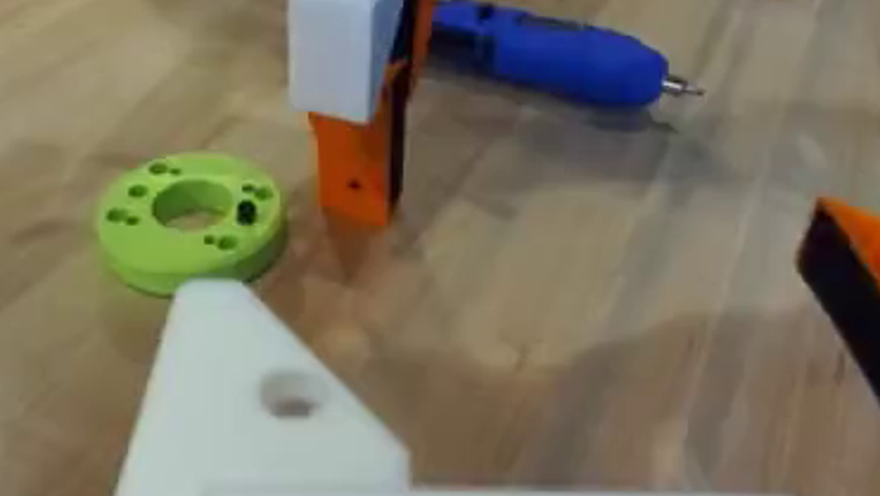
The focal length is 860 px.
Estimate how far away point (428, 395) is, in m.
0.35
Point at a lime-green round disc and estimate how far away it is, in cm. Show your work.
Position in the image: (193, 210)
Endpoints: (98, 237), (282, 204)
Span in pixels = √((282 - 98)² + (237 - 204)²) = 187 px
Physical span ≈ 8.5 cm
Depth = focal length · physical span / span in pixels = 860 · 8.5 / 187 = 39.1 cm
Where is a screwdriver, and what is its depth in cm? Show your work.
Position in the image: (563, 58)
Endpoints: (559, 93), (576, 24)
Span in pixels = √((576 - 559)² + (93 - 24)²) = 71 px
Physical span ≈ 4.3 cm
Depth = focal length · physical span / span in pixels = 860 · 4.3 / 71 = 52.1 cm
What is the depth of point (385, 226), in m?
0.44
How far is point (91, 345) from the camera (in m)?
0.37
